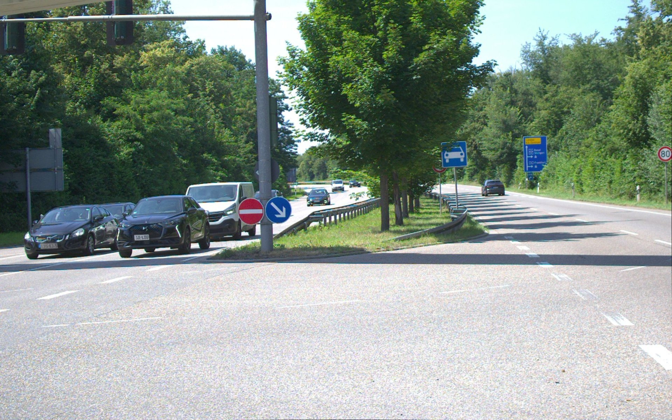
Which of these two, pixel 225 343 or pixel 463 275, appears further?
pixel 463 275

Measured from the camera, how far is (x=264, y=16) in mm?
26577

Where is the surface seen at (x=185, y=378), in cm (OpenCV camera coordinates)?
(-122, 141, 986)

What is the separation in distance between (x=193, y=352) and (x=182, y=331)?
72.6 inches

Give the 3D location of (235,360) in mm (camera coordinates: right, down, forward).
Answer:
(-887, 1378, 10754)

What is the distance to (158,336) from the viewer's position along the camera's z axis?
1252 centimetres

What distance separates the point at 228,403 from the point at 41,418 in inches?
51.4

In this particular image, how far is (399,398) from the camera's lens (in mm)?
8745

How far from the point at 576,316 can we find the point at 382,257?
11.9 meters

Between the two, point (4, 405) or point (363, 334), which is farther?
point (363, 334)

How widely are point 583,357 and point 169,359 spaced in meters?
3.72

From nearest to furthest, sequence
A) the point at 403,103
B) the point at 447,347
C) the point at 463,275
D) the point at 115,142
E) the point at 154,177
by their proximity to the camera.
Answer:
1. the point at 447,347
2. the point at 463,275
3. the point at 403,103
4. the point at 115,142
5. the point at 154,177

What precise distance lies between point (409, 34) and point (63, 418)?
955 inches

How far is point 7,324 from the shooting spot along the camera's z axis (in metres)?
14.2

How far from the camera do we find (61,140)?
57.5 meters

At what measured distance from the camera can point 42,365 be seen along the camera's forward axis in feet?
35.1

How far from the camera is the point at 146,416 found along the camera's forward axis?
815 centimetres

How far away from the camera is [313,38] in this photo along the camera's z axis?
35.6 meters

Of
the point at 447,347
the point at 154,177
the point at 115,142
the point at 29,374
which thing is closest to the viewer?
the point at 29,374

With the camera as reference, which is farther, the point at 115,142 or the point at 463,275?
the point at 115,142

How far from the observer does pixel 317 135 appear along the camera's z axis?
111ft

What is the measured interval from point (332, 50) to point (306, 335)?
21.6 m

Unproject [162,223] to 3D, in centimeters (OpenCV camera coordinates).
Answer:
(-430, 44, 3015)
